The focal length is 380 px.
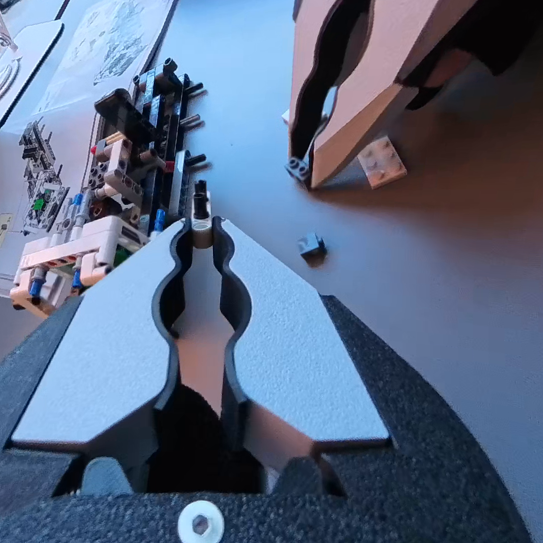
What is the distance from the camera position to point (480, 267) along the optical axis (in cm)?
16.1

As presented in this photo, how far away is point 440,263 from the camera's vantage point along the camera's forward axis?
0.167 metres

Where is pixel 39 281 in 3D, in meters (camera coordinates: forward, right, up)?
(0.174, -0.118, -0.005)

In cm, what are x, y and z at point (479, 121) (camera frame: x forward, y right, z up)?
(18.4, 8.8, 6.6)

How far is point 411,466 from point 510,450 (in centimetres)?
9.2

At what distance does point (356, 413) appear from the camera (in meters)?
0.073

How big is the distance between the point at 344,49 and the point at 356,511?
0.604 feet

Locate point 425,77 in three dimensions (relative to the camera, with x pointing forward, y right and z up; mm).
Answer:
(148, 54, 71)

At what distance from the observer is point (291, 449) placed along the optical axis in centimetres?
6.9

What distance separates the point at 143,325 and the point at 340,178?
146mm

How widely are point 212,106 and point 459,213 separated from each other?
179 mm

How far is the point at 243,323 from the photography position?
0.095 m

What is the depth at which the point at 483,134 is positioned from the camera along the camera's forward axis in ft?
0.595

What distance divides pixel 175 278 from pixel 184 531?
0.062m

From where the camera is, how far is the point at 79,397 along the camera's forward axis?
0.066 metres

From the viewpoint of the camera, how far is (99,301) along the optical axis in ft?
0.290

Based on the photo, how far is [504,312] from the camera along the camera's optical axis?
0.153 meters
